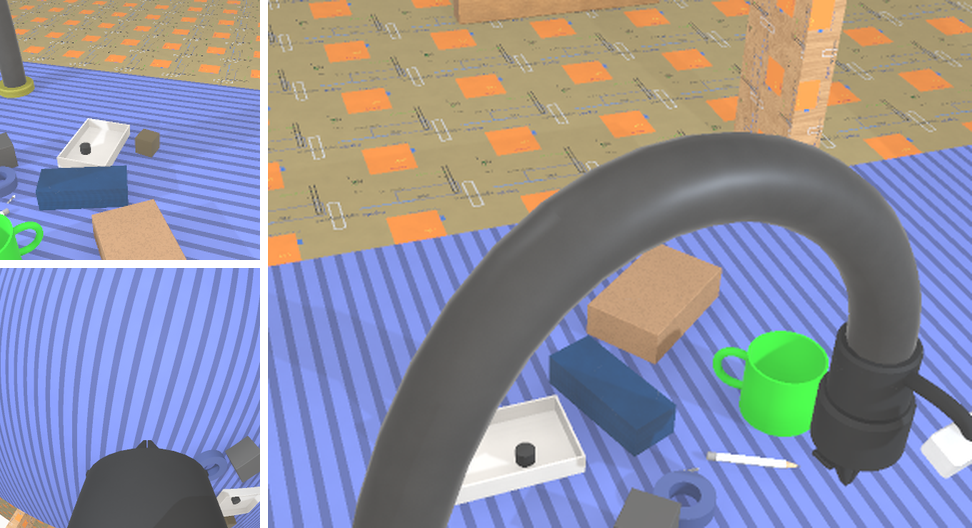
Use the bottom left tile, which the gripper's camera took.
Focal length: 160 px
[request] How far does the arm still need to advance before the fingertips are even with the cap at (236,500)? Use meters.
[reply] 0.050 meters ahead.
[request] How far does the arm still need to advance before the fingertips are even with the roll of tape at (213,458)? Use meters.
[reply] 0.051 meters ahead.
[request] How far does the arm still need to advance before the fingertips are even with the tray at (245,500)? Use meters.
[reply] 0.064 meters ahead.
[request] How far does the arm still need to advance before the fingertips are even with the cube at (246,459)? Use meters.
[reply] 0.027 meters ahead.
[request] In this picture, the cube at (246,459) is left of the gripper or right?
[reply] The answer is right.
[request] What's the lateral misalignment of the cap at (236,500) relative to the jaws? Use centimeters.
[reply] Just about 20.3 centimeters right.
